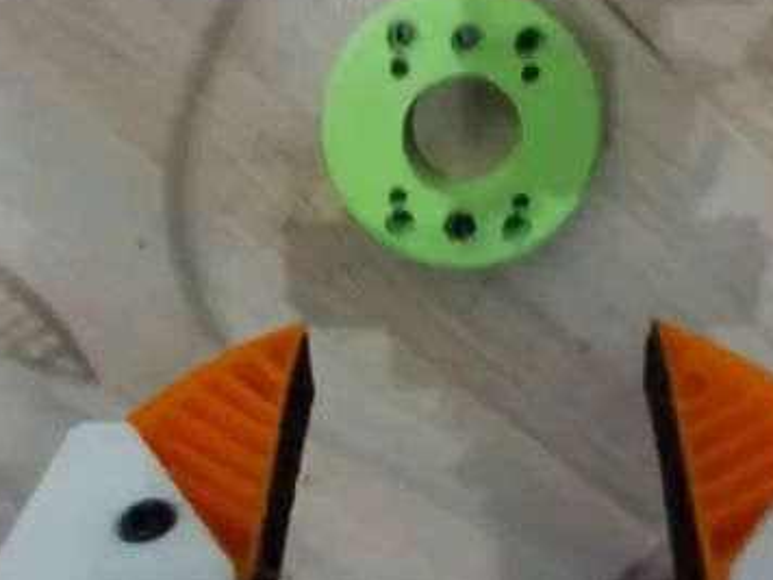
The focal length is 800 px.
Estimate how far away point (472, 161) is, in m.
0.27
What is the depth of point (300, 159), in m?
0.27
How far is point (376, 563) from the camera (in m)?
0.34
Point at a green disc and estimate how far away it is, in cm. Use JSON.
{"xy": [459, 29], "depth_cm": 24.0}
